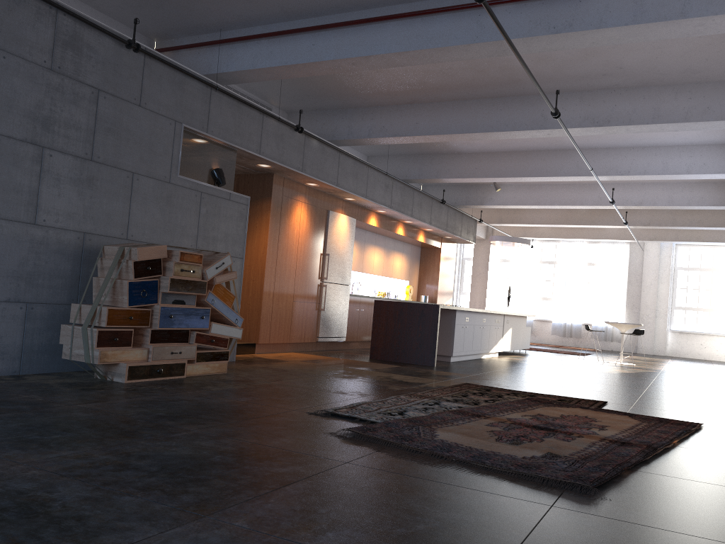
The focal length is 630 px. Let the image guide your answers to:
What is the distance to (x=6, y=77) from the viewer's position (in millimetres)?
5258

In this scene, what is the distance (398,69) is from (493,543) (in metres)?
6.97

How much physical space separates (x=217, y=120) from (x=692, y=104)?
19.2ft

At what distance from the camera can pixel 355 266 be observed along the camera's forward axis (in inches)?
510

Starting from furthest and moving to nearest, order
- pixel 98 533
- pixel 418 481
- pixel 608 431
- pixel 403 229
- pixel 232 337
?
pixel 403 229 > pixel 232 337 > pixel 608 431 > pixel 418 481 > pixel 98 533

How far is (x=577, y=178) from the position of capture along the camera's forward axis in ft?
37.3

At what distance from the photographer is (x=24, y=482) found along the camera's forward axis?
8.64ft

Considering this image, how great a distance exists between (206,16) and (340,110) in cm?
326

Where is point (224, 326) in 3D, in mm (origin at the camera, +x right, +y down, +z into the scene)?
(-1786, 445, 6782)

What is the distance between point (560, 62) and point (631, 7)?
214 cm

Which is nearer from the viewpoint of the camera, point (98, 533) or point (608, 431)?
point (98, 533)

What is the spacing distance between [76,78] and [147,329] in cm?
242

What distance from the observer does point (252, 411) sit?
15.3 feet

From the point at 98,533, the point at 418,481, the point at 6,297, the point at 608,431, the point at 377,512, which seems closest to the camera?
the point at 98,533

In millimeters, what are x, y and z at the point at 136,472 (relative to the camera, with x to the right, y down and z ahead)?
(-1172, 866, 2916)

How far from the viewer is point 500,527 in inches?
101

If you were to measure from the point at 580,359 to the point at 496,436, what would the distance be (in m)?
11.2

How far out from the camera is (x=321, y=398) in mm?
5589

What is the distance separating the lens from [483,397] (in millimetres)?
6465

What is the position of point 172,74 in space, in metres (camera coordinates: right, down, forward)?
(-2.38, -2.31, 6.87)

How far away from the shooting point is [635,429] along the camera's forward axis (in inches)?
201

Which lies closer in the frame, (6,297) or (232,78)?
(6,297)

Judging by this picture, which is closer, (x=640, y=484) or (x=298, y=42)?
(x=640, y=484)
